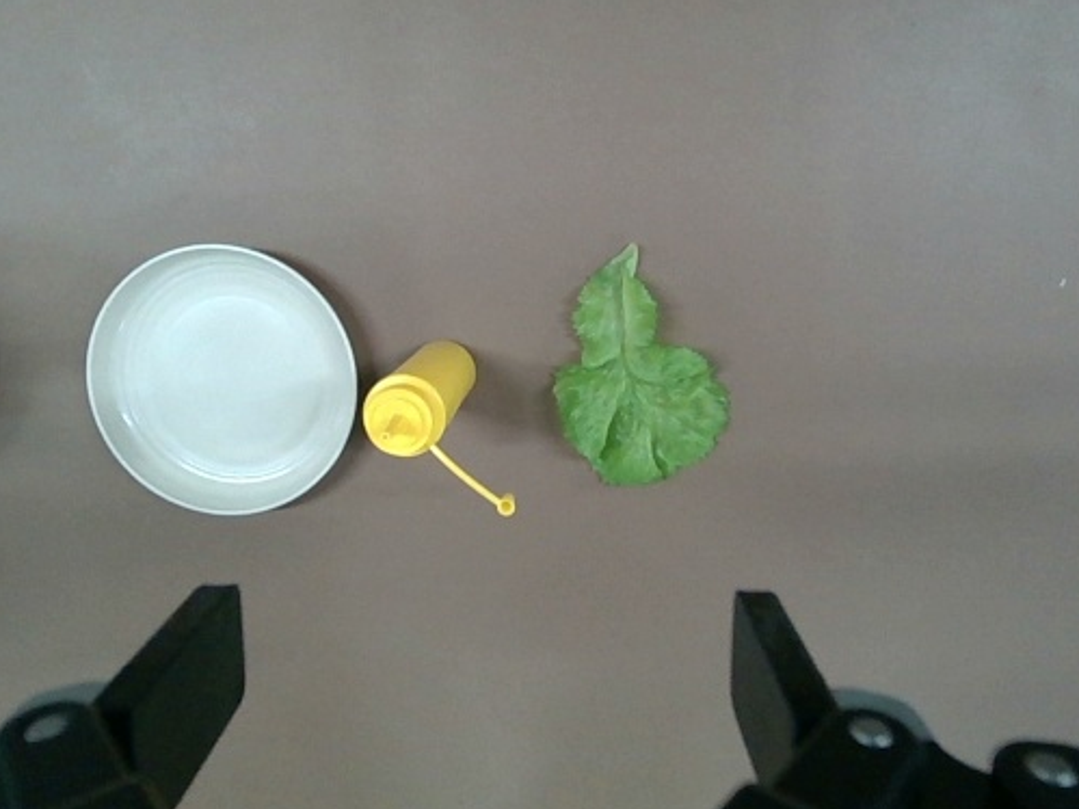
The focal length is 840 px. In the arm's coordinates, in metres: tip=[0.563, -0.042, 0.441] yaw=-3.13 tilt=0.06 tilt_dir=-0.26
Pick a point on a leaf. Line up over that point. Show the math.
Leaf: pixel (643, 401)
Going straight down, the gripper lands at: (567, 327)
Error right in the image: about 0.053 m
Error up in the image: about -0.051 m
Image right, in the arm's axes = (cos(yaw), sin(yaw)) = (cos(-3.13), sin(-3.13)) = (-1.000, -0.012)
Image up, in the arm's axes = (-sin(yaw), cos(yaw)) = (0.012, -1.000)
Move = error right * image right + error up * image up = 0.053 * (-1.000, -0.012) + (-0.051) * (0.012, -1.000) = (-0.054, 0.050) m
Goal = tip + move = (0.563, -0.042) + (-0.054, 0.050) = (0.509, 0.008) m
Length of the move = sqrt((-0.054)^2 + 0.050^2) = 0.074 m
Lined up before moving (within 0.02 m)? 0.074 >= 0.02, so no
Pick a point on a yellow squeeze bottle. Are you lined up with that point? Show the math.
Yellow squeeze bottle: pixel (411, 405)
Going straight down, the gripper lands at: (567, 327)
Error right in the image: about -0.081 m
Error up in the image: about -0.024 m
Image right, in the arm's axes = (cos(yaw), sin(yaw)) = (cos(-3.13), sin(-3.13)) = (-1.000, -0.012)
Image up, in the arm's axes = (-sin(yaw), cos(yaw)) = (0.012, -1.000)
Move = error right * image right + error up * image up = -0.081 * (-1.000, -0.012) + (-0.024) * (0.012, -1.000) = (0.081, 0.025) m
Goal = tip + move = (0.563, -0.042) + (0.081, 0.025) = (0.644, -0.017) m
Length of the move = sqrt(0.081^2 + 0.025^2) = 0.085 m
Lined up (within 0.02 m)? 0.085 >= 0.02, so no
